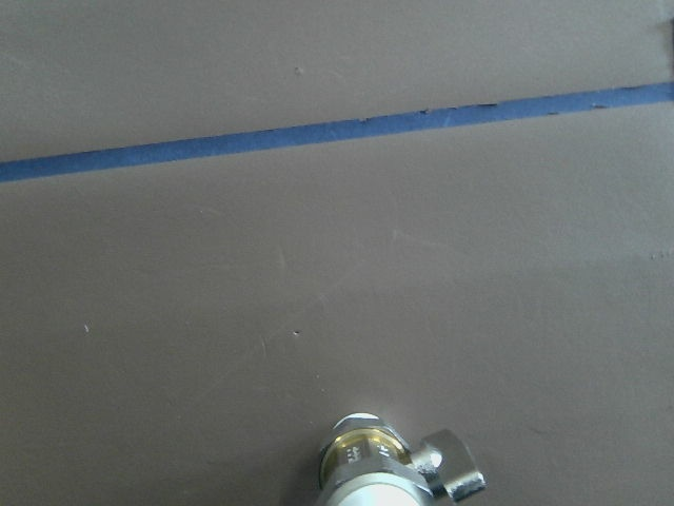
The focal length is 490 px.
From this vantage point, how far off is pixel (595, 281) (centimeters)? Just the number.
24.4
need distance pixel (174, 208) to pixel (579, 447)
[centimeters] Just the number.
23.1
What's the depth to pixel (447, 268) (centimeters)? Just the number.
24.3
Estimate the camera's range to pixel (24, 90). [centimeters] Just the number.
24.4
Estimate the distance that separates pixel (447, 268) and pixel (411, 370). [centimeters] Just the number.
5.3
